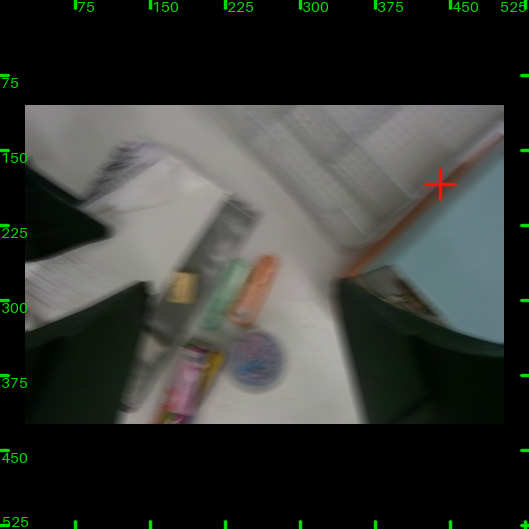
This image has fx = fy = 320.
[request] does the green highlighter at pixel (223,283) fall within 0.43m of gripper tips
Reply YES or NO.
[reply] YES
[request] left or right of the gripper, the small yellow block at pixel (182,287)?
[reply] Left
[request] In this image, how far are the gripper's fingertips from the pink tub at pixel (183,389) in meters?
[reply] ~0.208m
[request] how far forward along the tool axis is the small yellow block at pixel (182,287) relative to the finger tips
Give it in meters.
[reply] ~0.111m
